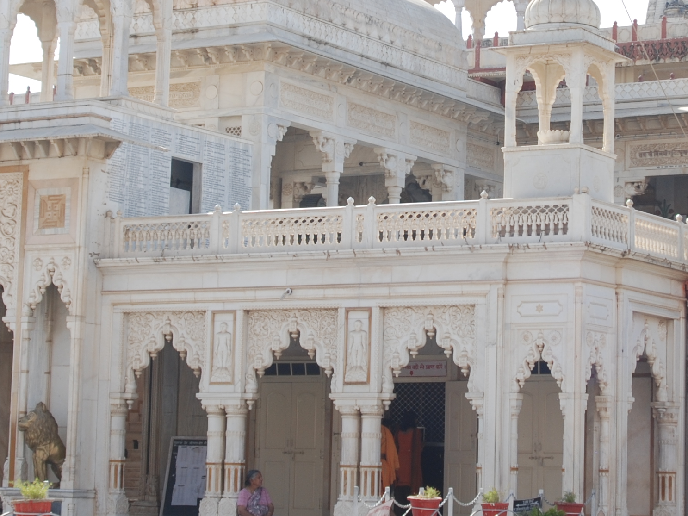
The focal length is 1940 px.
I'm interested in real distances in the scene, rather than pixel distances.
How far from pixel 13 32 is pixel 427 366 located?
7.05m

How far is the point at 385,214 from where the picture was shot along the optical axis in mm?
22896

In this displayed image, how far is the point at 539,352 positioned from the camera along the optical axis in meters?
21.6

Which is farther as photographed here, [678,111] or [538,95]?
[678,111]

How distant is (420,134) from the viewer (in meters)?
31.9

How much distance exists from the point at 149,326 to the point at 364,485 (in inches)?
148

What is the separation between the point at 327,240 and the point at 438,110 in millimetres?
8966

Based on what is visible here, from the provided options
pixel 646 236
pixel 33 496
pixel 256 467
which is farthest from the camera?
pixel 256 467

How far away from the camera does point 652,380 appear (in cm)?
2415

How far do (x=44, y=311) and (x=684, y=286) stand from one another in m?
8.26

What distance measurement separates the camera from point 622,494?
22529 mm

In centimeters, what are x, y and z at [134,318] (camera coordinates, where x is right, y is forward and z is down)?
(-262, 2488, 75)

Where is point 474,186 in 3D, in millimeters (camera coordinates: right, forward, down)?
(2255, 33615, -1237)

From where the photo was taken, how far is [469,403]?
2456 cm

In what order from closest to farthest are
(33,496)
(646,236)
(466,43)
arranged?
(33,496), (646,236), (466,43)

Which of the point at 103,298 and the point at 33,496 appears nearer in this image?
the point at 33,496

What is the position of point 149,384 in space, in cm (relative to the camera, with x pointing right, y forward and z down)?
(-269, 2761, 175)

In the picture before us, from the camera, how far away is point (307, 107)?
96.6 ft

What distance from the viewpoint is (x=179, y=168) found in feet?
87.8

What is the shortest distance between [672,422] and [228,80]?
363 inches

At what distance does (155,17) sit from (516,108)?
645 cm

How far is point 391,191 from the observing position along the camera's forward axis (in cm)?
3054

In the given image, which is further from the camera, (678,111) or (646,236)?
(678,111)
